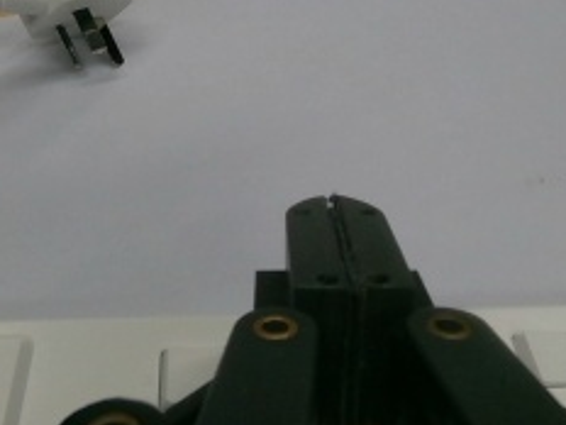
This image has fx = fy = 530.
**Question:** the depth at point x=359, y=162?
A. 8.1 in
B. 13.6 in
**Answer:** A. 8.1 in

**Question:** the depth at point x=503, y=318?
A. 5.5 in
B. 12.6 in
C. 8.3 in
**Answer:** A. 5.5 in

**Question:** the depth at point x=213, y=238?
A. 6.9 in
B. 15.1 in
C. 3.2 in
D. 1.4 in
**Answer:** A. 6.9 in

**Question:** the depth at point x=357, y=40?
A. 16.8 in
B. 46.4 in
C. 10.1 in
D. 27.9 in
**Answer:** C. 10.1 in

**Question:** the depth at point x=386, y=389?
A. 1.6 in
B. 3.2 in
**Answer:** B. 3.2 in

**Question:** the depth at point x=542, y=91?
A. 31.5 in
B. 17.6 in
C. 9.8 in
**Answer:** C. 9.8 in

